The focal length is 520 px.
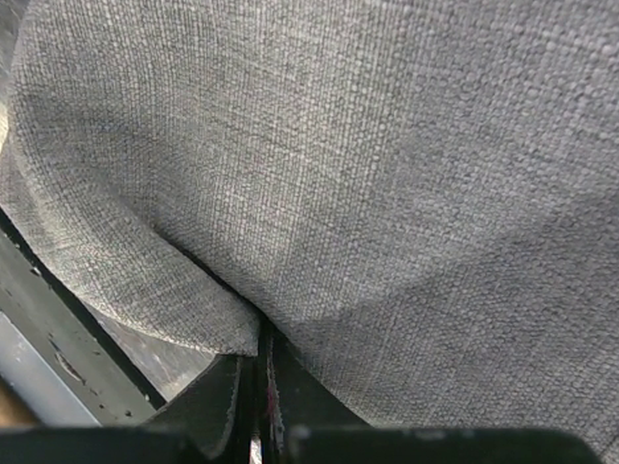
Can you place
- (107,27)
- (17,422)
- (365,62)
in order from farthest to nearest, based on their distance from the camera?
1. (17,422)
2. (107,27)
3. (365,62)

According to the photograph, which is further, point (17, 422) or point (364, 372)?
point (17, 422)

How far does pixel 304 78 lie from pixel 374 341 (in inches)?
2.32

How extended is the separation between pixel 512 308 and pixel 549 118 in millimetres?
35

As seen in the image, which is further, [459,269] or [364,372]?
[364,372]

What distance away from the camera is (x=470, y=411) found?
0.112 metres

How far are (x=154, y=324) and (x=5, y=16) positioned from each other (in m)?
0.107

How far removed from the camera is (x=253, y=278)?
127 millimetres

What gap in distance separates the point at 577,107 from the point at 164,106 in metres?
0.082

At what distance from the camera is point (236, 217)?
122 millimetres

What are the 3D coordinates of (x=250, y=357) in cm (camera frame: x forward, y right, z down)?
(11.3, -1.3, 2.8)

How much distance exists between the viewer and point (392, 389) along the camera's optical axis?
0.401 ft

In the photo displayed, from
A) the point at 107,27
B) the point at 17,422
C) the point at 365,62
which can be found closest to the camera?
the point at 365,62

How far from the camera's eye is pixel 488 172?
0.284 ft

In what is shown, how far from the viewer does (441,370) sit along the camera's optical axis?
0.367 feet

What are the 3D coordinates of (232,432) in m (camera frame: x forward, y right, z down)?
(0.072, -0.011, 0.029)

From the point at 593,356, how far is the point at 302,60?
73 mm

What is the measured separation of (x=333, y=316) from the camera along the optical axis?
0.393 ft

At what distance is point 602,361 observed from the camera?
0.091 metres

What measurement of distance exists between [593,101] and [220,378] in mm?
76

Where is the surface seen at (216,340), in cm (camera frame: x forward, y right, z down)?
(11.9, -2.2, 2.5)

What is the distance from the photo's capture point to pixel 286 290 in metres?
0.123

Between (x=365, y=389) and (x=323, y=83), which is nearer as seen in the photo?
(x=323, y=83)
